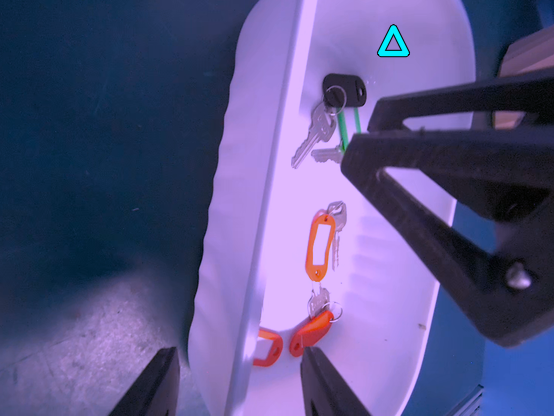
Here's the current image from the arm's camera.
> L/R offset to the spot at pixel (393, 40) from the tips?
88 millimeters to the right.
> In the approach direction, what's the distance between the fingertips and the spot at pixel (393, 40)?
Approximately 109 millimeters.
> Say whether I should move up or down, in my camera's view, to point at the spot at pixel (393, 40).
Up.
